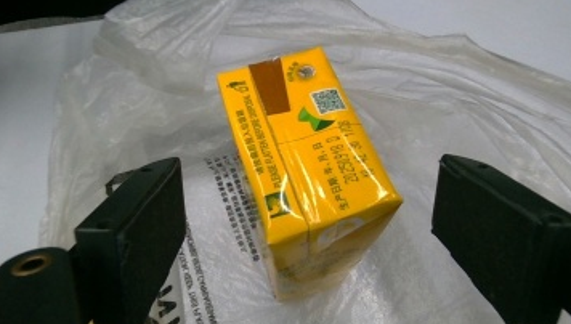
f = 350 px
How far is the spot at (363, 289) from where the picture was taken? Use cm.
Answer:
18.5 cm
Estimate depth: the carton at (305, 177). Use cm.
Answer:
9.9 cm
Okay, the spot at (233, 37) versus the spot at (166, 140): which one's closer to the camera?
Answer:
The spot at (233, 37)
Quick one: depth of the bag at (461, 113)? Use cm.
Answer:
16.2 cm
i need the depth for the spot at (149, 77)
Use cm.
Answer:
14.5 cm
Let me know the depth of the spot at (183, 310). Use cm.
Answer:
18.1 cm
